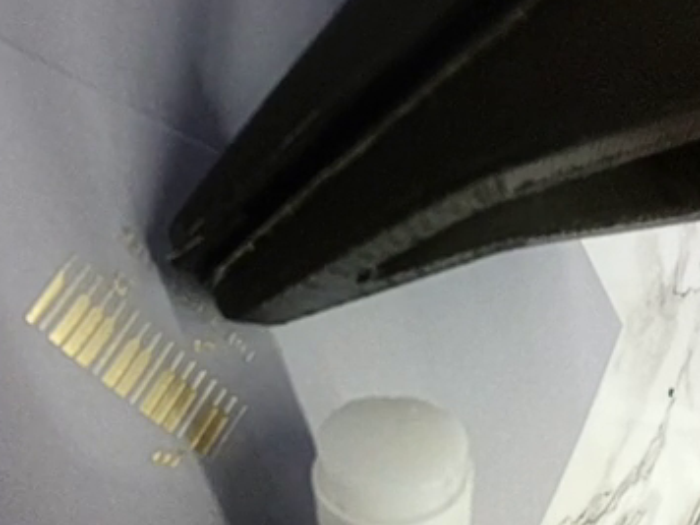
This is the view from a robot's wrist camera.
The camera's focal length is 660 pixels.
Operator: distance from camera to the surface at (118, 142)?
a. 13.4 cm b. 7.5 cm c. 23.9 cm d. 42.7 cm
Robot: b.
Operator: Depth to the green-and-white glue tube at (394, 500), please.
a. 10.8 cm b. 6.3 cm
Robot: b.
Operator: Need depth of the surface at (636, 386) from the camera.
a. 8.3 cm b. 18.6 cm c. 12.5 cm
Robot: b.
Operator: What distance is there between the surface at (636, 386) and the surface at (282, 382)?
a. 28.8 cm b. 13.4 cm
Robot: b.
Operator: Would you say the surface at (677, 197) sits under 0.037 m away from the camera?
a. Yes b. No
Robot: b.
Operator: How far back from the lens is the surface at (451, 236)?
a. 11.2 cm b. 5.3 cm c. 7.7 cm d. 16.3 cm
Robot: c.
